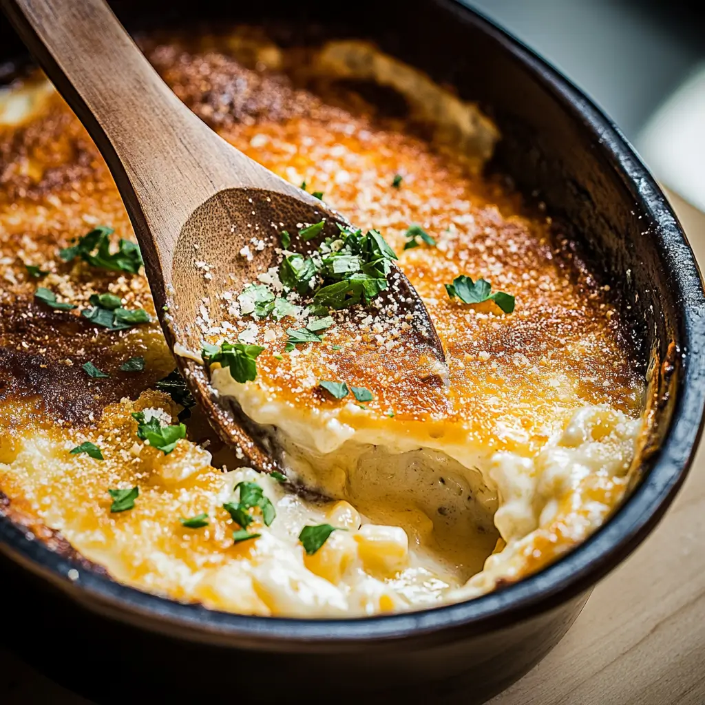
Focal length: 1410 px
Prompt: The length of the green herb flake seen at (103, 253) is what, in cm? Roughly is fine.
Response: 2 cm.

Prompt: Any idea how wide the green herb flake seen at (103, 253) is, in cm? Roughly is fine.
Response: 1 cm.

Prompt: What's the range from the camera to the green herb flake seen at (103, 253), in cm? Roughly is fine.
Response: 38 cm.

